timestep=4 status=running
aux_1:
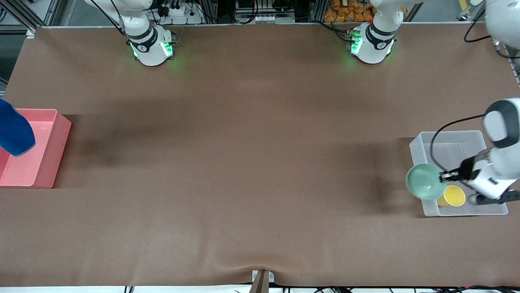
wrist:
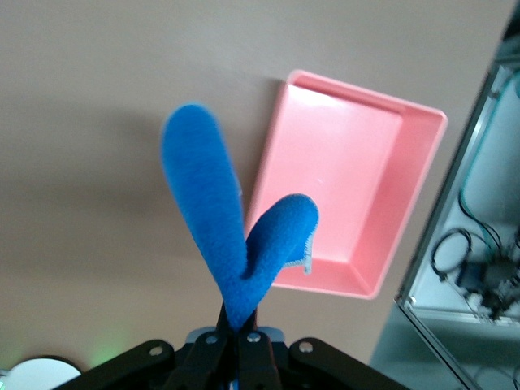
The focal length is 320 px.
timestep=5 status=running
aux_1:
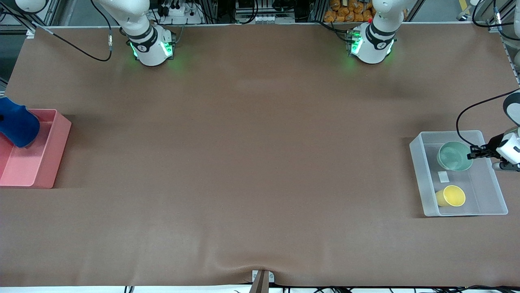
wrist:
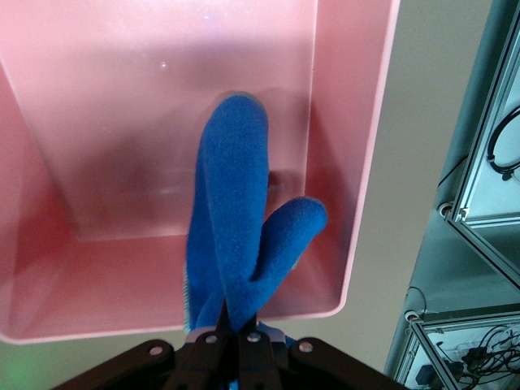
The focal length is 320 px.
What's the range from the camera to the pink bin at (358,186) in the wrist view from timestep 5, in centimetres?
18.4 cm
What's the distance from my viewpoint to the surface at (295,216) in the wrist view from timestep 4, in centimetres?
16.6 cm
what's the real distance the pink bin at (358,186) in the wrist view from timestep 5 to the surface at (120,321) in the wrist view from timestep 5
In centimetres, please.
18.9 cm
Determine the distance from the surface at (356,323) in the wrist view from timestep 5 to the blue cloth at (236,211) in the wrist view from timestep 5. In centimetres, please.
32.7 cm
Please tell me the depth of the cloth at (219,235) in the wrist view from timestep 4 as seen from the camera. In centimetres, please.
14.9 cm
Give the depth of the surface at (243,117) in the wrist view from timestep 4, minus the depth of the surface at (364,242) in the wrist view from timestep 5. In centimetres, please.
17.7 cm
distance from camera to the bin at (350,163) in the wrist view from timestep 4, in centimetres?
56.1 cm
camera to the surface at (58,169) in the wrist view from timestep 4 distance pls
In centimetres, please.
50.2 cm
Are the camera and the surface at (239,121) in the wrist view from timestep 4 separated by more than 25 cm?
yes
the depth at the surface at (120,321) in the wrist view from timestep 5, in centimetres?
22.4 cm
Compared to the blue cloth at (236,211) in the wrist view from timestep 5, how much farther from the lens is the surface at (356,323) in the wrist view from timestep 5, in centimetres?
25.3 cm
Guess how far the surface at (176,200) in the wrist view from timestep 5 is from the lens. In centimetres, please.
28.2 cm
